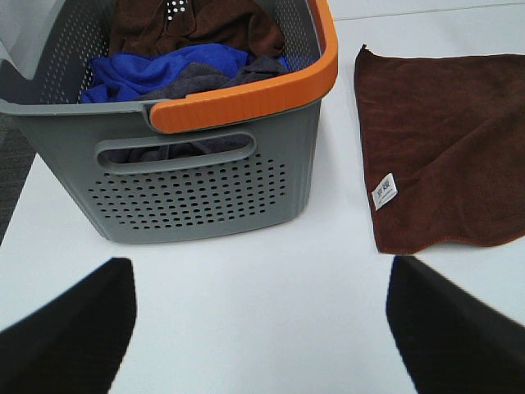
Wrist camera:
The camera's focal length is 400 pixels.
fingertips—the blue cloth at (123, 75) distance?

It's 40.8 cm.

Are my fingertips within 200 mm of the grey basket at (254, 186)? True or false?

false

